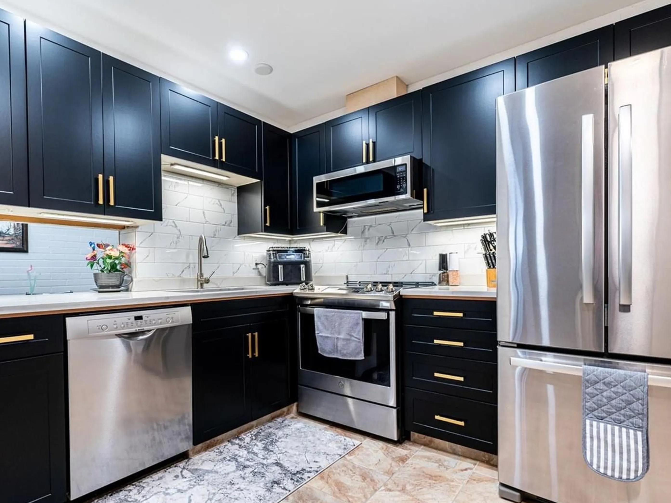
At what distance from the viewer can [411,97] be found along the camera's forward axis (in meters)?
2.85

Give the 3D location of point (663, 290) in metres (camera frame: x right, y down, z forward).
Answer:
(1.24, 0.16, 1.51)

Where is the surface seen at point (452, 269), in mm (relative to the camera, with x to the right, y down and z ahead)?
(856, 150, 2837)

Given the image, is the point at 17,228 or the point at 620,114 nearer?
the point at 620,114

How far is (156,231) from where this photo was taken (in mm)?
2667

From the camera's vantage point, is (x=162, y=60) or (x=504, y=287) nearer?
(x=504, y=287)

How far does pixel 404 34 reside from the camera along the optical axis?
2520 mm

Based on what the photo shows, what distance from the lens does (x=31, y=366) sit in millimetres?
1418

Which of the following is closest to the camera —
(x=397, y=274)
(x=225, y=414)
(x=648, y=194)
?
(x=648, y=194)

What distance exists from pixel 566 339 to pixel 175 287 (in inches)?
99.0

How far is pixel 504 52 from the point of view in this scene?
9.15 feet

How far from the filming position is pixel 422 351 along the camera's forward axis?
2330mm

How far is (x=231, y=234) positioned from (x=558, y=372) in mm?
2618

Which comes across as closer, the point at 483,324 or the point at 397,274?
the point at 483,324

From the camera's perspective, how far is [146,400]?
1821 mm

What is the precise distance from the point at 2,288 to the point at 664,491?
10.8 feet

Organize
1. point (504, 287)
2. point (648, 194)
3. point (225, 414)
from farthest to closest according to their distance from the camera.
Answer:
1. point (225, 414)
2. point (504, 287)
3. point (648, 194)

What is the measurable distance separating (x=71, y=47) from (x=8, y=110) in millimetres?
520

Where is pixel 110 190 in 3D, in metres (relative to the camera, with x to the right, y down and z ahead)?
(-1.36, -0.36, 2.12)

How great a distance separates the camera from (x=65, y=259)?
2.20 m

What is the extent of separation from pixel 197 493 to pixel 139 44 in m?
2.76

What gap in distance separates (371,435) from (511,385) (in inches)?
42.5

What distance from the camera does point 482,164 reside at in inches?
99.8
